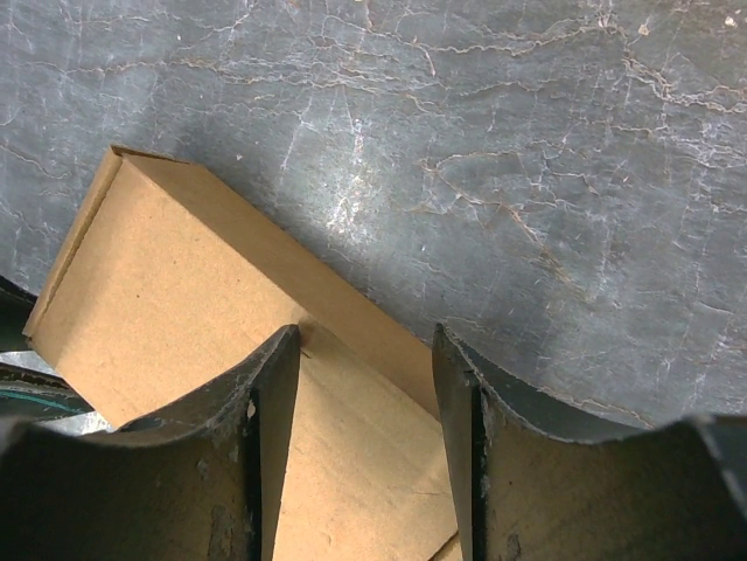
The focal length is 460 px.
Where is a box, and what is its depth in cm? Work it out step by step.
Position in the image: (172, 279)
Edges: (72, 226), (452, 534)
Apparent size = √((452 − 72)² + (534 − 226)²) = 489 px
True size ≈ 17.5 cm
Depth = focal length × true size / apparent size = 460 × 17.5 / 489 = 16.5 cm
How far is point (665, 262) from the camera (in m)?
0.165
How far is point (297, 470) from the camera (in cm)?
15.7
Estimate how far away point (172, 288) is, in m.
0.163
